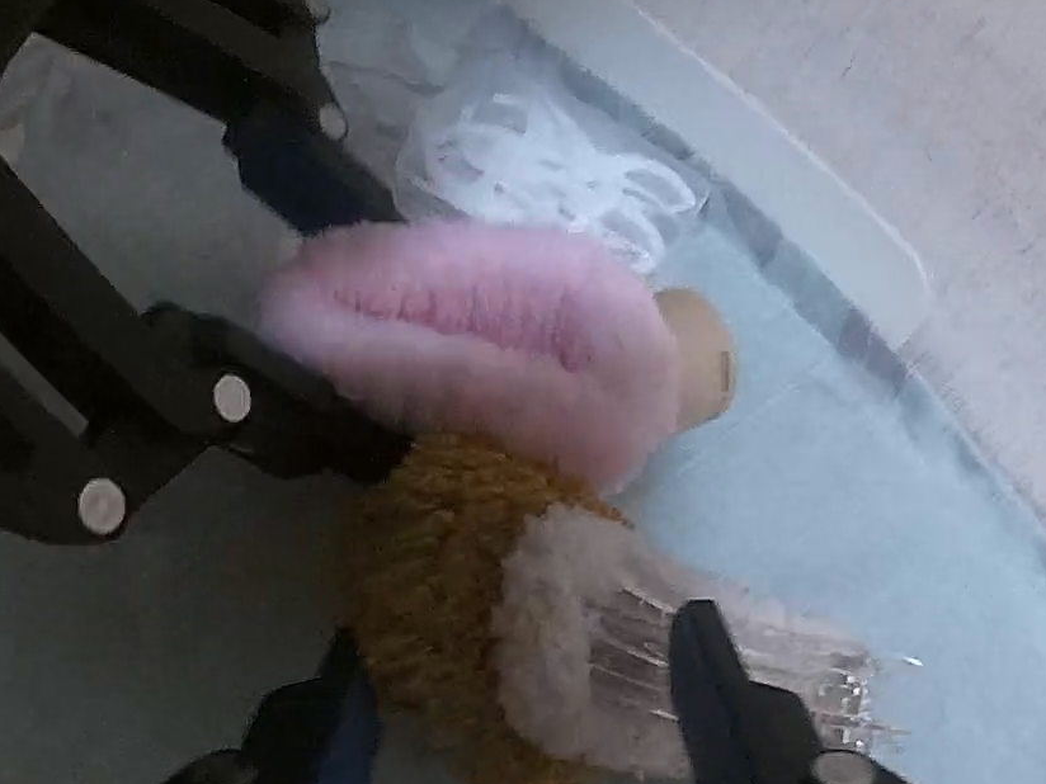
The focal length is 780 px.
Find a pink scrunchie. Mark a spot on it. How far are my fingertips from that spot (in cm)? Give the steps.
Where the fingertips would meet: at (533, 639), depth ~ 12.9 cm
Pink scrunchie: at (476, 310), depth ~ 12.1 cm
Forward = object depth - fingertip depth = 12.1 - 12.9 = -0.8 cm
Right of the fingertips ~ -0.9 cm
Down from the fingertips ~ -5.4 cm
Straight-line distance = sqrt(forward**2 + right**2 + down**2) = sqrt((-0.8)**2 + (-0.9)**2 + (-5.4)**2) = 5.5 cm
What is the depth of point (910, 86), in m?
0.175
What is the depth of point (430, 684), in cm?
10.1
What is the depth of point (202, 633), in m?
0.121
